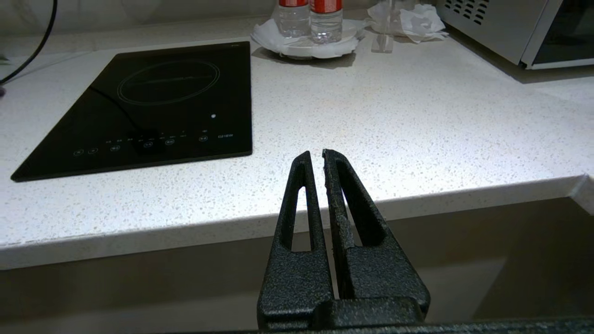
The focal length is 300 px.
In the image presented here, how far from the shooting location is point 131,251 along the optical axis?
33.1 cm

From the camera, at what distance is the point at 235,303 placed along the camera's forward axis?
48.8 cm

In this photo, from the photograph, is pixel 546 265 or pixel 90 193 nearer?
pixel 90 193

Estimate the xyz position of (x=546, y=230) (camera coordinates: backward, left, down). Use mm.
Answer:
(-445, -377, 95)

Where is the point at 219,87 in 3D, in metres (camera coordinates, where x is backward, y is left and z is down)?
(-0.530, 0.138, -0.141)

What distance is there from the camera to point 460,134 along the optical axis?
41.1cm

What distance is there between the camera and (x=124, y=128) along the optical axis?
1.463 feet

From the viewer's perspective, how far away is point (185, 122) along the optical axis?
0.451 meters

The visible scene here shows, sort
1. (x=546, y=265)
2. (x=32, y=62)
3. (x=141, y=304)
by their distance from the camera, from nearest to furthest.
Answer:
1. (x=141, y=304)
2. (x=546, y=265)
3. (x=32, y=62)

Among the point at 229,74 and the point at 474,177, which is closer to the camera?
the point at 474,177

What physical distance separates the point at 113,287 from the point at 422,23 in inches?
30.11

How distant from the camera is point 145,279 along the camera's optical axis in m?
0.409

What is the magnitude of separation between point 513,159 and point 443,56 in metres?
0.319

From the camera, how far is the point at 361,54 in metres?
0.623

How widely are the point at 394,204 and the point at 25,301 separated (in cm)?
49.0

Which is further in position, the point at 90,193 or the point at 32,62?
the point at 32,62

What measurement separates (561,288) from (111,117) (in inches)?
34.00

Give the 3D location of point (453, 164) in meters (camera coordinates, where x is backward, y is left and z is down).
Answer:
(-0.367, -0.193, -0.003)

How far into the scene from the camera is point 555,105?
1.492ft

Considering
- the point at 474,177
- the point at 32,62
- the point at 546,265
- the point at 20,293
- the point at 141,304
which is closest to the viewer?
the point at 474,177

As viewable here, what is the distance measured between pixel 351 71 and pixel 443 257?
36.7cm

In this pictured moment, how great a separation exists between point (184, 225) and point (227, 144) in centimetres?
13.1

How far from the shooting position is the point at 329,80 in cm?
54.8
